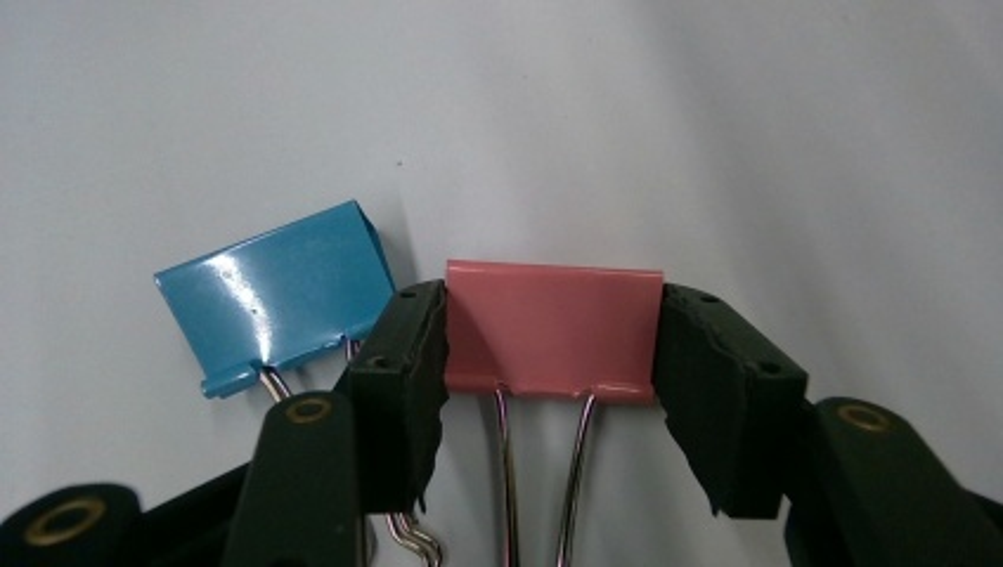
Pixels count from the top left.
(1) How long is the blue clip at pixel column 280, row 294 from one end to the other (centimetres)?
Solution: 4.0 centimeters
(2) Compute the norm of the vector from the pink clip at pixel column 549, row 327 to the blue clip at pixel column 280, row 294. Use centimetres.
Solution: 5.1 centimeters
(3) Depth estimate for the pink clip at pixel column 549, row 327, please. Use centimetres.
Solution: 8.9 centimeters
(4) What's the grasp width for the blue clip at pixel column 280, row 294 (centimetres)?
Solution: 2.5 centimeters
